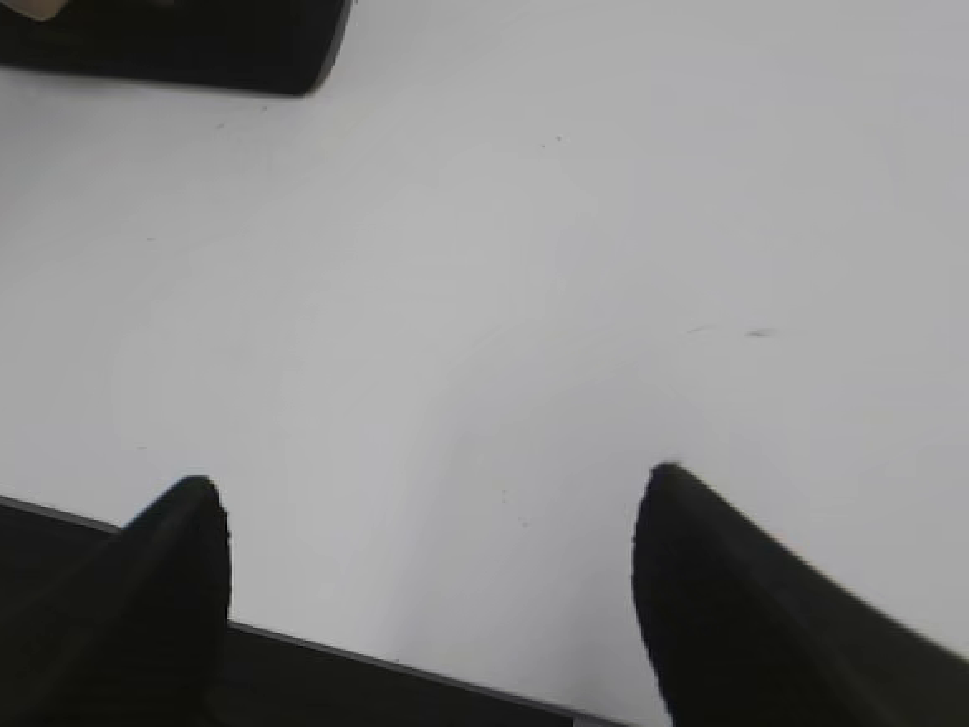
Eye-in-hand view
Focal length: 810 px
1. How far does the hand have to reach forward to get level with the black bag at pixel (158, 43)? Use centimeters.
36.2 cm
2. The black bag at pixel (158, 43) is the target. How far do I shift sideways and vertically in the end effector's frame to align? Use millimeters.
137 mm to the left, 50 mm up
